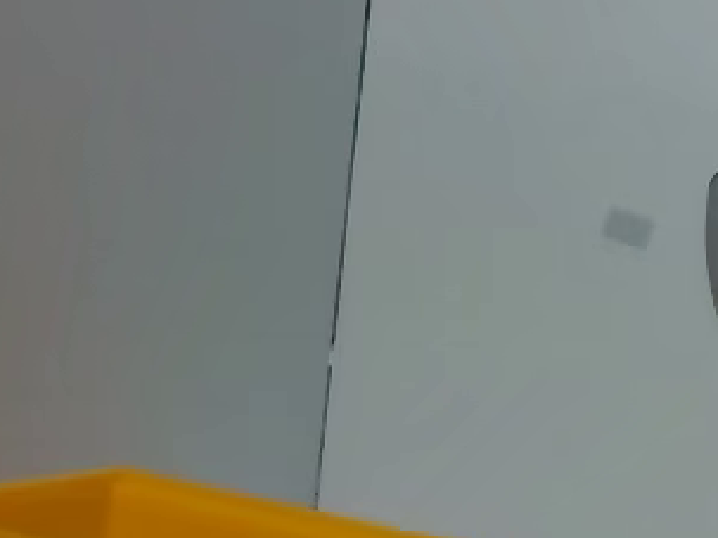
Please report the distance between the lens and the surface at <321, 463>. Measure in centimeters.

100.9 centimeters

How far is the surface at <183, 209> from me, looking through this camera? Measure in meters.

0.824 meters

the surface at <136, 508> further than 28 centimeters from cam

yes

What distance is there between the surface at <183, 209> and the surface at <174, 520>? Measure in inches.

9.6 inches

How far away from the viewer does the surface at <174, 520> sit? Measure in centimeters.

62.6 centimeters

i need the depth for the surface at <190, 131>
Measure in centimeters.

82.4 centimeters

